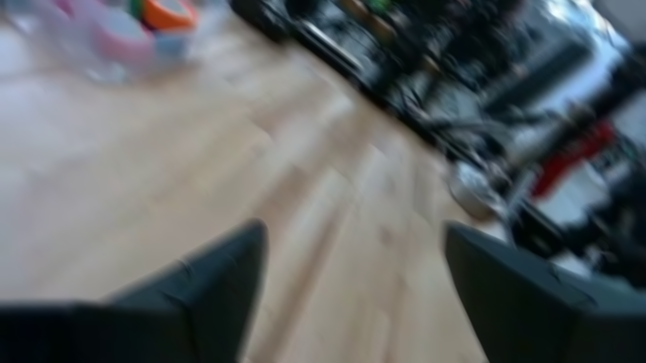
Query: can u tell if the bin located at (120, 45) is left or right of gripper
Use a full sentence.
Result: With respect to the fingers, the bin located at (120, 45) is located on the left.
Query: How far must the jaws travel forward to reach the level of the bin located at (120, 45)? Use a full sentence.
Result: The remaining forward travel before the fingers are even with the bin located at (120, 45) is 25.1 centimetres.
